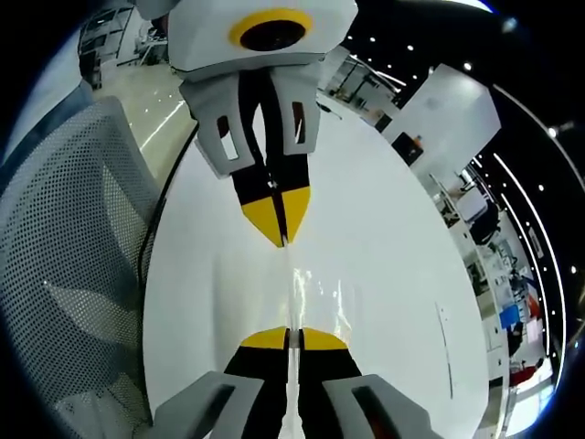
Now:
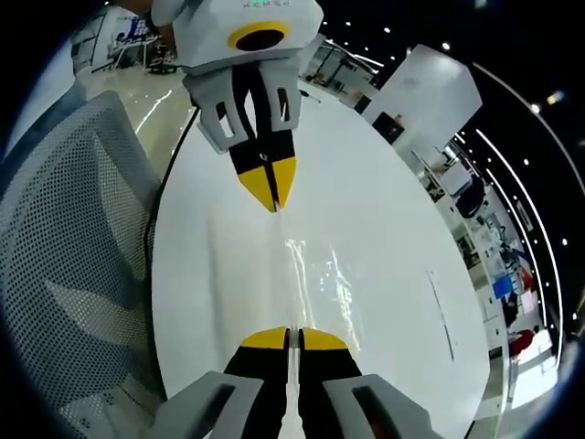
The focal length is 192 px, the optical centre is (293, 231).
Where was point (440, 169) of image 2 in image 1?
[456, 194]
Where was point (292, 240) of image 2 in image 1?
[298, 270]
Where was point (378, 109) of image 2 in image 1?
[399, 129]
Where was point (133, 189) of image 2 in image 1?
[135, 198]
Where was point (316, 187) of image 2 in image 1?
[329, 210]
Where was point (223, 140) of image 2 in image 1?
[224, 163]
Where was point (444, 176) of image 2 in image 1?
[460, 201]
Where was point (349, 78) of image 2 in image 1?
[371, 95]
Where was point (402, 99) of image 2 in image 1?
[423, 119]
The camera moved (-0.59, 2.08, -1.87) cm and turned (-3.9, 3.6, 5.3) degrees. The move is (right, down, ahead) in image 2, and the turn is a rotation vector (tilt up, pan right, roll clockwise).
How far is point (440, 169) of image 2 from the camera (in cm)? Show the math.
Same point in image 1: (456, 194)
Lens distortion: too large to triangulate
Depth by eye ~ 188.4 cm
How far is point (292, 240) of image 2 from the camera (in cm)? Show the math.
Same point in image 1: (298, 270)
Lens distortion: small
Corrected for the turn = (298, 270) rotated by (3.9, -3.6, -5.3) degrees = (289, 256)
Disparity in y = 256 - 240 = 16 px
Pixels from centre = 256 - 231 = 25 px
Depth = (focal length * move down - pixels from centre * move ahead) / disparity = (192 * 2.08 - 25 * (-1.87)) / 16 = (399.36 - (-46.75)) / 16 = 446.11 / 16 = 27.9 cm
